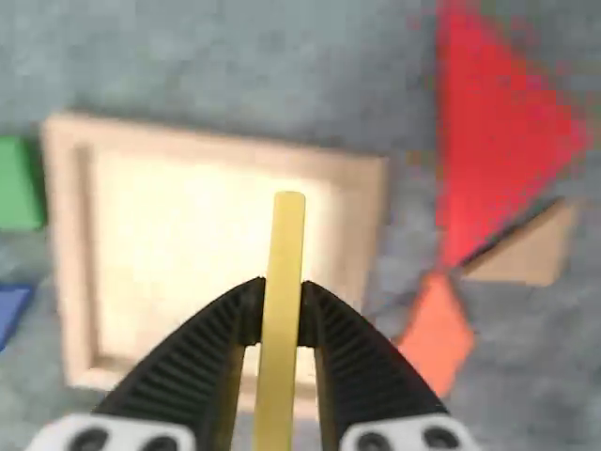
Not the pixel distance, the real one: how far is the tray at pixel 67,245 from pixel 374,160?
5.0 inches
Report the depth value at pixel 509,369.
7.5 inches
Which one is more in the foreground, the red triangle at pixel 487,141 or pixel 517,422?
The red triangle at pixel 487,141
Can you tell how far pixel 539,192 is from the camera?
6.3 inches
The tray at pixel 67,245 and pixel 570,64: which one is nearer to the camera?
Pixel 570,64
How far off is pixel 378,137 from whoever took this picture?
6.2 inches
